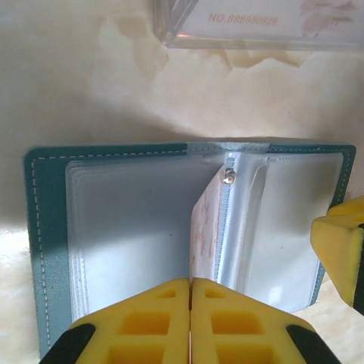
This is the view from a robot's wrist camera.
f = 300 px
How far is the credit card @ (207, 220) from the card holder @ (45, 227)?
Approx. 65 mm
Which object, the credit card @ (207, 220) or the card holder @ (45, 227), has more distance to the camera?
The credit card
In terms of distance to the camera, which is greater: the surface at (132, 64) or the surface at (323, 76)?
The surface at (323, 76)
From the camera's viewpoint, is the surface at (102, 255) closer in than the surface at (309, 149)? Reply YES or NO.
YES
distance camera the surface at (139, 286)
Approx. 130 mm
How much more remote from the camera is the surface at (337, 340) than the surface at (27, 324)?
Approx. 99 mm
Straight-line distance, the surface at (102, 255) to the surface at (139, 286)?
Approx. 23 mm
